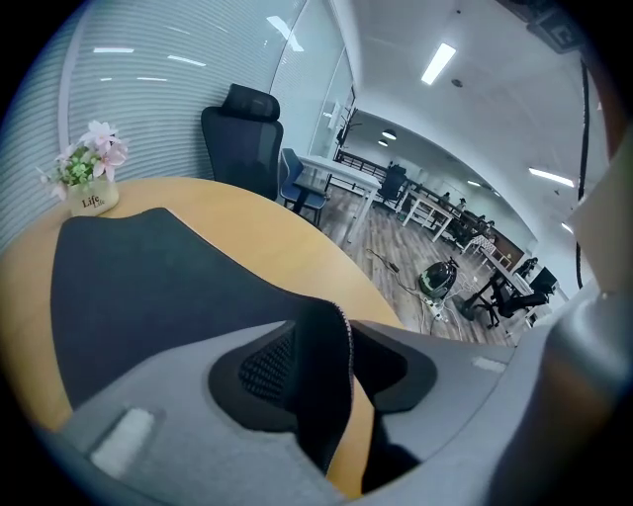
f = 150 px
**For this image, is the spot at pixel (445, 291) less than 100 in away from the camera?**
Yes

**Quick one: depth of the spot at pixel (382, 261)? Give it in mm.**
It's roughly 1858 mm from the lens.

